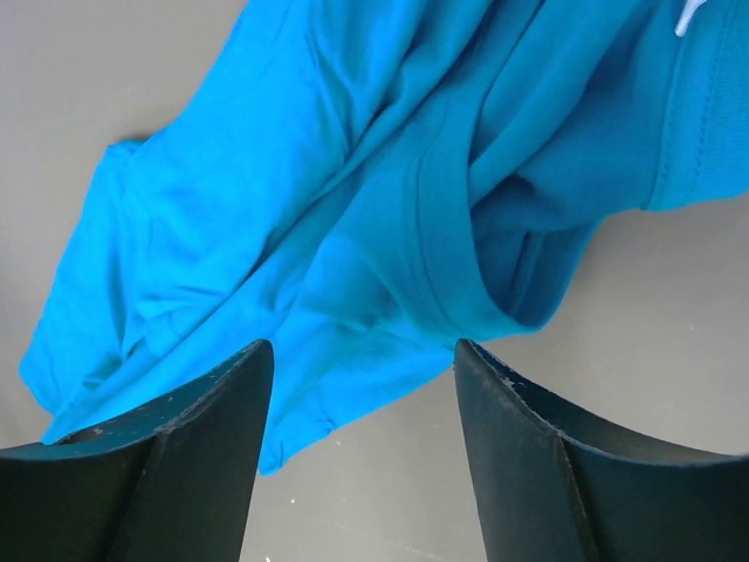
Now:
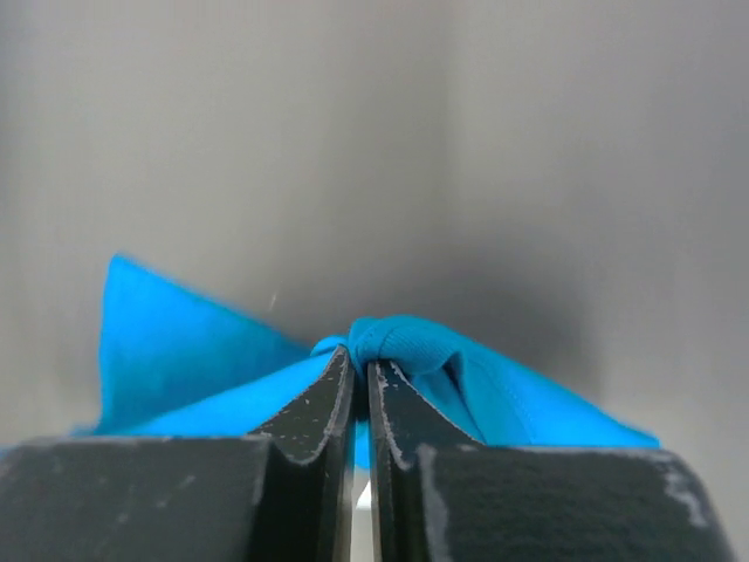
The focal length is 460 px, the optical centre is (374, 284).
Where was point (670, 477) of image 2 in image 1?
on the gripper
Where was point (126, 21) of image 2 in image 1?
out of view
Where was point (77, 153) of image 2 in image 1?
[2, 202]
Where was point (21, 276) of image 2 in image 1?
[15, 340]
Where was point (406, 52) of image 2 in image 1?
out of view
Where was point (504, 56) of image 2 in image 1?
out of view
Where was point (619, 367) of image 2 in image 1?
out of view
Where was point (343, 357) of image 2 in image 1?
on the gripper
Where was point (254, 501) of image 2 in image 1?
on the gripper
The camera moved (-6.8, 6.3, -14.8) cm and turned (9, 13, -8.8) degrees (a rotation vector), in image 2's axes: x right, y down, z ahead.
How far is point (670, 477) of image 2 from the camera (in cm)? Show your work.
In image 1: it moves with the camera, so can't triangulate
Depth by eye ≈ 3.3 cm
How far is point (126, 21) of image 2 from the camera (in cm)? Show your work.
In image 1: out of view, so can't triangulate
Depth by eye ≈ 39.5 cm
